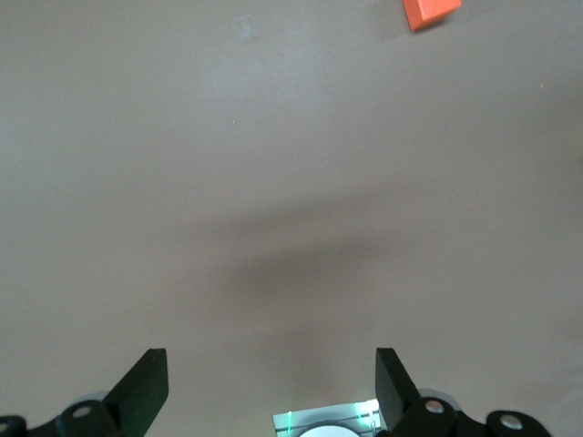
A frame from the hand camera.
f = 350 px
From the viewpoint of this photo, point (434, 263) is 22.7 inches away.
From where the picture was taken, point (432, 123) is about 20.3 inches away.
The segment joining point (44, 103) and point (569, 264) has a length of 33.6 inches.
